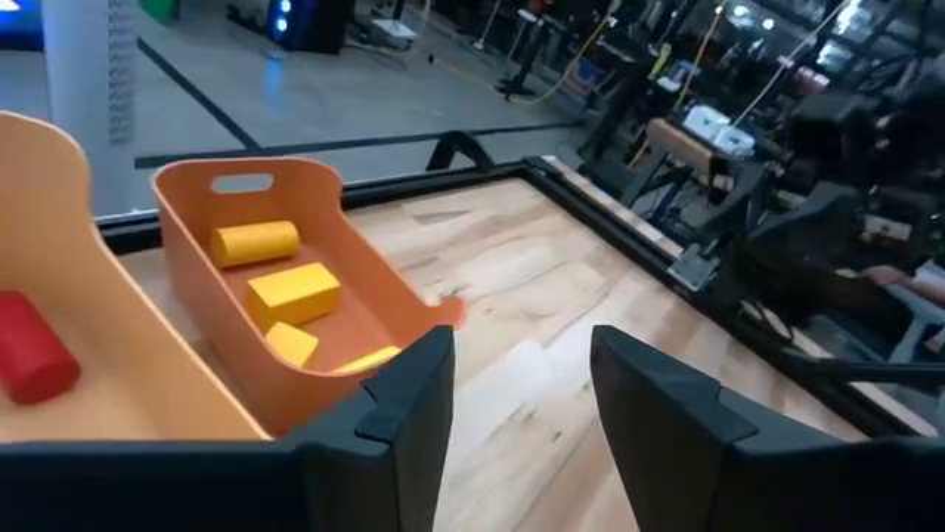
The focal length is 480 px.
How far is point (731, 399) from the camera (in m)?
0.07
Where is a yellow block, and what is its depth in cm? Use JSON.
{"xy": [293, 294], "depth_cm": 34.0}
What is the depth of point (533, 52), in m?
4.49
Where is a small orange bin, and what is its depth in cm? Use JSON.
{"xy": [381, 316], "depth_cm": 38.9}
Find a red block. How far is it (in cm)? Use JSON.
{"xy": [40, 371], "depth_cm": 23.6}
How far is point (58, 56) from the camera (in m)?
1.07
